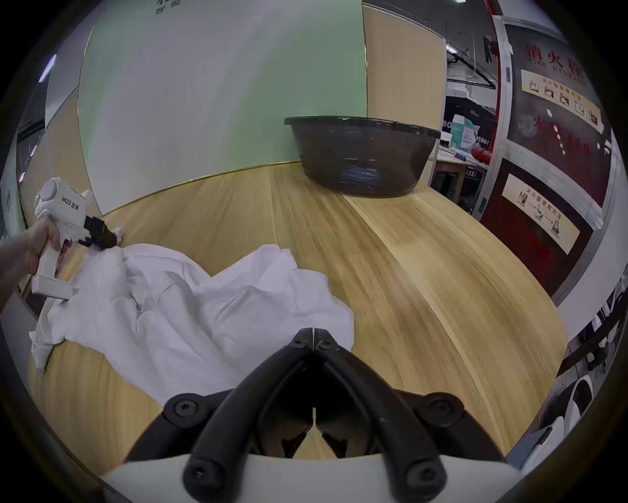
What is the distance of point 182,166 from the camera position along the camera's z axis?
0.48 metres

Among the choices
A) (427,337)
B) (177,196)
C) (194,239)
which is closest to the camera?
(427,337)

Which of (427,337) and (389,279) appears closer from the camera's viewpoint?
(427,337)

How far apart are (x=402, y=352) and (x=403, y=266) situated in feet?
0.35

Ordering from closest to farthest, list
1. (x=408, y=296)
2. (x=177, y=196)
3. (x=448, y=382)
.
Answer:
1. (x=448, y=382)
2. (x=408, y=296)
3. (x=177, y=196)

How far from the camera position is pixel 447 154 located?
941 mm

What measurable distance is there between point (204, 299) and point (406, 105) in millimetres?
864

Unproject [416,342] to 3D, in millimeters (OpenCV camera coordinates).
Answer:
(91, 81, 137)

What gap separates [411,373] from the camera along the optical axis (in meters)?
0.12

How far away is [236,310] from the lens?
0.480 ft

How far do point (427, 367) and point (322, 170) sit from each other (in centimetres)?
36.3

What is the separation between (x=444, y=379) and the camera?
106 mm

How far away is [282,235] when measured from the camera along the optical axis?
261mm

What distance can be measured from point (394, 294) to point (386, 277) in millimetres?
24

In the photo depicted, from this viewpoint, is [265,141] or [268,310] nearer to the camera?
[268,310]

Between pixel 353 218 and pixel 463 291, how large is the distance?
19.6 centimetres

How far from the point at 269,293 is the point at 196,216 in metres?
0.28

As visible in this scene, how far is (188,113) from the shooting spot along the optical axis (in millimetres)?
378

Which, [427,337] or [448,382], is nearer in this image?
[448,382]

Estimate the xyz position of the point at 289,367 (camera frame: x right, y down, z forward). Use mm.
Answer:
(-11, 50, 70)

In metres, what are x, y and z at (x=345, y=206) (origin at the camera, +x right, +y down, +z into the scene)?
(0.056, -0.081, 0.324)

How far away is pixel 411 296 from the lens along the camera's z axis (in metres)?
0.17

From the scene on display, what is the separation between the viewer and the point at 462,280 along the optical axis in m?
0.18
